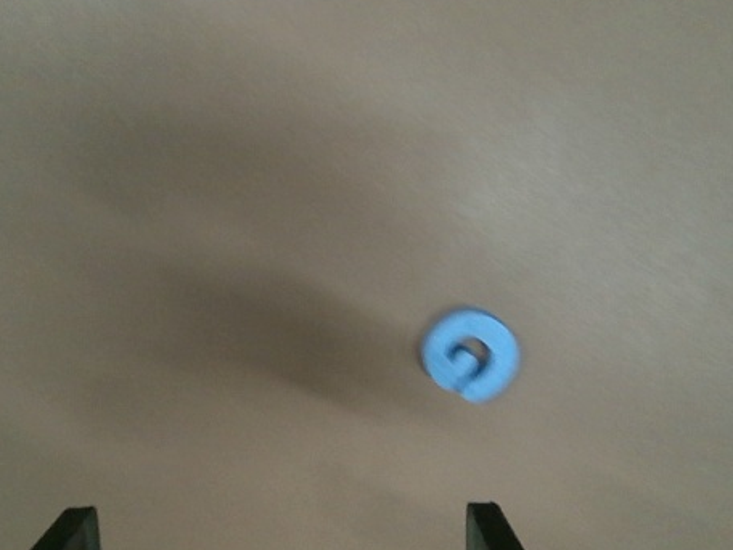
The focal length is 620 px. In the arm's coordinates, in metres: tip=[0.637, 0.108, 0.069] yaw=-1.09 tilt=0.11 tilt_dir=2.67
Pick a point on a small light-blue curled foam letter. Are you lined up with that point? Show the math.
Small light-blue curled foam letter: at (468, 356)
Going straight down, the gripper lands at: (311, 410)
Gap right in the picture ~ 0.057 m
Gap up in the picture ~ 0.023 m
Picture right, in the arm's axes = (cos(yaw), sin(yaw)) = (cos(-1.09), sin(-1.09)) = (0.462, -0.887)
Picture up, in the arm's axes = (-sin(yaw), cos(yaw)) = (0.887, 0.462)
Move = gap right * picture right + gap up * picture up = 0.057 * (0.462, -0.887) + 0.023 * (0.887, 0.462) = (0.047, -0.040) m
Target = tip + move = (0.637, 0.108) + (0.047, -0.040) = (0.684, 0.068) m
Length of the move = sqrt(0.047**2 + (-0.040)**2) = 0.062 m
Lined up (within 0.02 m)? 0.062 >= 0.02, so no
